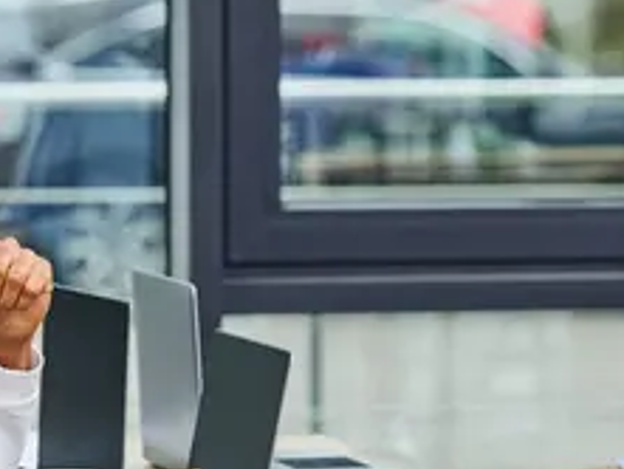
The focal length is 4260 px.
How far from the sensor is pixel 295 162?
6.81m

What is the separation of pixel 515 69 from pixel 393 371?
20.8 inches

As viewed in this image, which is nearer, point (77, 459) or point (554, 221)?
point (77, 459)

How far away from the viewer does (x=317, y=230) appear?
6769mm

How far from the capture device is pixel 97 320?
200 inches

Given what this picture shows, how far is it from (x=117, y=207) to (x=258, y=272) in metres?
0.26

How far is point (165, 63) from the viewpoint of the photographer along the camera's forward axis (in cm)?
680

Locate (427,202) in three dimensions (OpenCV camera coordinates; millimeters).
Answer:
(187, -52, 6874)

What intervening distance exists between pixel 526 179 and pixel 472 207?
115 millimetres

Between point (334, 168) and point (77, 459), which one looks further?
point (334, 168)

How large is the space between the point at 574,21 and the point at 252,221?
2.08ft

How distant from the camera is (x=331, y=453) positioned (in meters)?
5.86

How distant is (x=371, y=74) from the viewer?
6829 millimetres

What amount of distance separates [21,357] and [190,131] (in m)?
2.09

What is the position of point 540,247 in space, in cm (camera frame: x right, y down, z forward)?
(37, 2, 685)

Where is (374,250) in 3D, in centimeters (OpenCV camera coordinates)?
(10, 2, 681)

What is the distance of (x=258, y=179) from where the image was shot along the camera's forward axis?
6.73 metres

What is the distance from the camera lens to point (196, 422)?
4.96 metres

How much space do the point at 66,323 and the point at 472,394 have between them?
179 cm

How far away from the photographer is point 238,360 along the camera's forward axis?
4331 millimetres

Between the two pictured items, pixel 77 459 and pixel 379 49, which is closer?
pixel 77 459
